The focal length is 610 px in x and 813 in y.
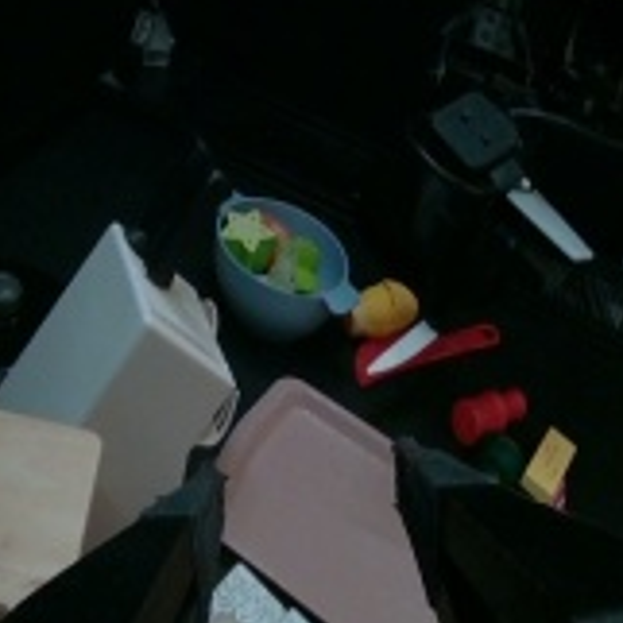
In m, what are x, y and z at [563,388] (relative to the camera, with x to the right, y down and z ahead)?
(0.256, 0.060, 0.617)

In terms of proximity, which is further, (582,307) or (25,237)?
(582,307)

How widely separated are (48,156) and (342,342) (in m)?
0.33

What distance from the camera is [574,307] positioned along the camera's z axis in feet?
2.37

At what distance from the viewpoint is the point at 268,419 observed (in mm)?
450

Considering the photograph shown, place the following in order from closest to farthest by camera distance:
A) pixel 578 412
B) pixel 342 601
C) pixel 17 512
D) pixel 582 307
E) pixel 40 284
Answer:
pixel 17 512, pixel 342 601, pixel 40 284, pixel 578 412, pixel 582 307

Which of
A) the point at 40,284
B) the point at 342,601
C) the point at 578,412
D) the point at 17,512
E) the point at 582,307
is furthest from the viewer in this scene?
the point at 582,307

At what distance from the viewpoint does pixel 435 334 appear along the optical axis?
59.8 centimetres

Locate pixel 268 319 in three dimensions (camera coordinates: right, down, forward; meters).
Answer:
(-0.035, 0.005, 0.497)

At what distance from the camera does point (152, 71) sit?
80.2 cm

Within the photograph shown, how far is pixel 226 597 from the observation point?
331 mm

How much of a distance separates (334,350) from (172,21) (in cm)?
48.7

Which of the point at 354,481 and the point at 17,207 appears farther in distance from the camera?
the point at 17,207

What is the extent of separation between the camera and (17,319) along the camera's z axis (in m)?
0.44

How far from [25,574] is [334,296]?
0.32 metres

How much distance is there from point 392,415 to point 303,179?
0.29m

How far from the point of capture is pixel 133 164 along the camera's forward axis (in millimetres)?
647

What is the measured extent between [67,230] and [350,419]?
28.3cm

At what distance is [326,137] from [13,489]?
25.70 inches

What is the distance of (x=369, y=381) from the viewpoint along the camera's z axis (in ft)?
1.74

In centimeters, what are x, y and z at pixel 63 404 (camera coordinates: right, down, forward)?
(-11.5, 3.2, 27.7)

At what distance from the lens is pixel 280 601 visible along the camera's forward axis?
37.0cm

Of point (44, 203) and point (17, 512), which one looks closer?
point (17, 512)
